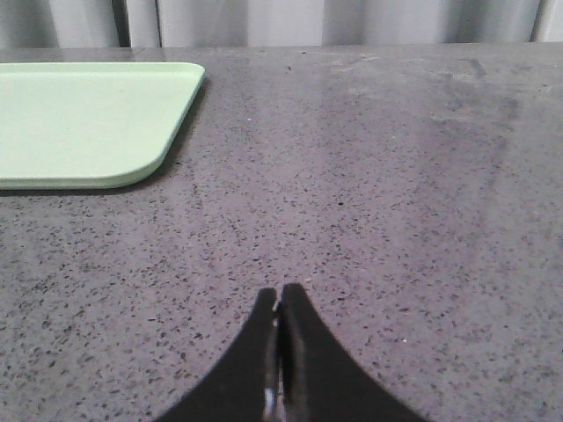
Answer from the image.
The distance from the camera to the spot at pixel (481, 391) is 0.161 m.
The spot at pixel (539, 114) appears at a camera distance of 0.385 m.
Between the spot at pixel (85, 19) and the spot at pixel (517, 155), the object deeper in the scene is the spot at pixel (85, 19).
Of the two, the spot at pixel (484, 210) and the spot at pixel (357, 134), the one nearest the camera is the spot at pixel (484, 210).
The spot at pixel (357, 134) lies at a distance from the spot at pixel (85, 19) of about 0.463 m.
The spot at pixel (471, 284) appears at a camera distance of 0.208 m.
